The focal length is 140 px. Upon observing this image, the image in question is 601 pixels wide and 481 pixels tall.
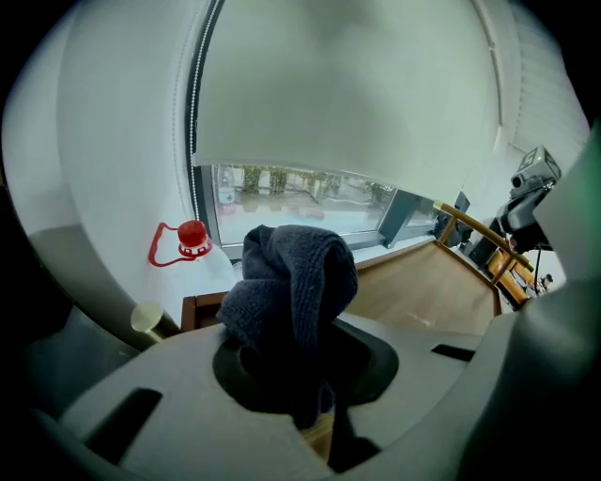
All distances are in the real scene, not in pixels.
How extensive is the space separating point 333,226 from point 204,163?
0.668 metres

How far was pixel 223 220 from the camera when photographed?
0.612 meters

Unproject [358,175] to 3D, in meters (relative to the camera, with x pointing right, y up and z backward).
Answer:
(0.152, 0.163, -0.337)

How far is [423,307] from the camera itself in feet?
0.541

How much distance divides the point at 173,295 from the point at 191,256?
1.84 inches

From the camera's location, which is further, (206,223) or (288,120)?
(206,223)

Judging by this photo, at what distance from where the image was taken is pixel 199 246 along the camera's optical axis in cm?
14.3

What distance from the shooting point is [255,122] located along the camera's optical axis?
0.200 meters

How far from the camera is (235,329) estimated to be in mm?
62

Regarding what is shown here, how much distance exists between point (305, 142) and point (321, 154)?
45 mm

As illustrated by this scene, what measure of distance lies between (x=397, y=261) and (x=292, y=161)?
0.294 m

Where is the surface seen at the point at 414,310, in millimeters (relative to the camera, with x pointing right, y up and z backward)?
(167, -106, -160)

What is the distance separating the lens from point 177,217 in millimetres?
190

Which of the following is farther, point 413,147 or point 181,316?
point 413,147

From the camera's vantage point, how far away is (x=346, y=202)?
2.309 ft

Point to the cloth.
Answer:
(293, 282)

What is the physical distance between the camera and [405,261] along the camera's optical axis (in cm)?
25.8

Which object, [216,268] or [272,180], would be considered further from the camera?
[272,180]
